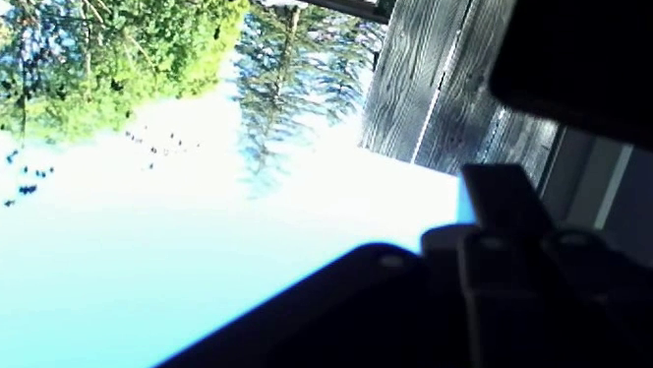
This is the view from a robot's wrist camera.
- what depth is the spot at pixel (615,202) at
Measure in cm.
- 31.2 cm
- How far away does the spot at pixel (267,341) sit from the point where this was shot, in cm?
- 10.5 cm
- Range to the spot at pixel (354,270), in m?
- 0.122 m
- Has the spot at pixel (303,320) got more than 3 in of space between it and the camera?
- yes
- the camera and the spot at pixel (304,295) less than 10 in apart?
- yes
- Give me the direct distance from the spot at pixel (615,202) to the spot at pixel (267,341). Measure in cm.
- 24.8 cm
